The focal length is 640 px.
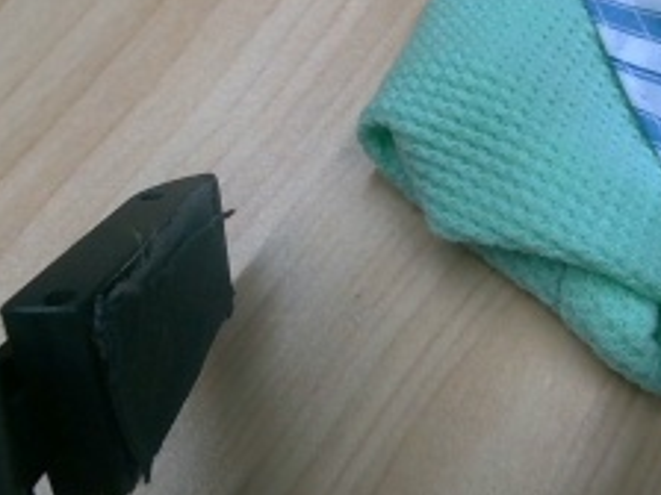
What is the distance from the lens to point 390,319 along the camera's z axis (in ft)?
0.334

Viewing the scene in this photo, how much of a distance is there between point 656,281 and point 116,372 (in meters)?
0.068

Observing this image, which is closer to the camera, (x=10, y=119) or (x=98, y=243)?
(x=98, y=243)

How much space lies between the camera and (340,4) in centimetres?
12.9

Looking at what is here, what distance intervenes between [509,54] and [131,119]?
0.225 ft

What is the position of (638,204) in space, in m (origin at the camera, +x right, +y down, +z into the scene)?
(0.044, -0.006, 0.087)

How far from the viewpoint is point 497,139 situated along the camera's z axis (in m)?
0.096

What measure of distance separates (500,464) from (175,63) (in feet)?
0.304

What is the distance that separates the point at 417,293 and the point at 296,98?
0.145 ft

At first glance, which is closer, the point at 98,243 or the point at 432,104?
the point at 98,243

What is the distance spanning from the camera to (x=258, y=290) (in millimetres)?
106

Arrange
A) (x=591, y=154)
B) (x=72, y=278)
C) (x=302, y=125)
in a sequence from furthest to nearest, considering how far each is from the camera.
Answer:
(x=302, y=125)
(x=591, y=154)
(x=72, y=278)

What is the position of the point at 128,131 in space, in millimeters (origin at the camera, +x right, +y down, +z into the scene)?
(-36, -21, 121)

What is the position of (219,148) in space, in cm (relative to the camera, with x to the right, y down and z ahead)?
(-1.9, -1.8, 11.8)

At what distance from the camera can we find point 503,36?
10.2 centimetres

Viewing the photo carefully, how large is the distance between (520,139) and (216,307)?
5.2 centimetres

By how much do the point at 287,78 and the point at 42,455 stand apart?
78 millimetres

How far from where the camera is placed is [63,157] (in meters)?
0.120

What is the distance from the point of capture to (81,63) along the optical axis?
12.9 centimetres

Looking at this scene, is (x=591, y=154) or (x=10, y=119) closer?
(x=591, y=154)

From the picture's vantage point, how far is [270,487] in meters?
0.095

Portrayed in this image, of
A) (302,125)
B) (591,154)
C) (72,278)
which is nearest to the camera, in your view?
(72,278)

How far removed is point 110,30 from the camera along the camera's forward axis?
0.131 meters
